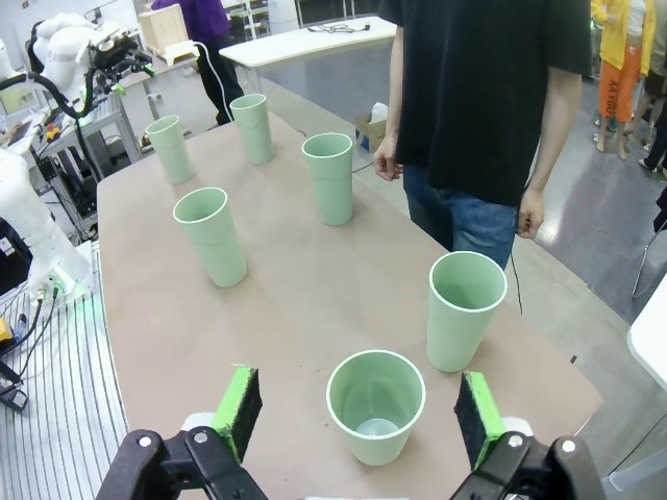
**Pixel column 549, row 288 and pixel column 524, row 293: distance in centimeters? A rough figure will do.**
16

**Using depth, how far is pixel column 272, row 184 from pixel column 56, row 290 in centimeters? A rough figure will do.**
68

**I need the actual distance from pixel column 585, row 132 to pixel column 53, row 400, not the on-screen one. Measure in centimeters. A rough figure will do.**
394

**depth from camera for pixel column 272, row 184
Measure in centimeters. A rough figure will do.**
85

**Has pixel column 549, row 288 got more than 70 centimeters of space between it and the camera?**
Yes

**In terms of distance to the camera, which is greater: pixel column 585, row 132 or pixel column 53, row 400?**
pixel column 585, row 132

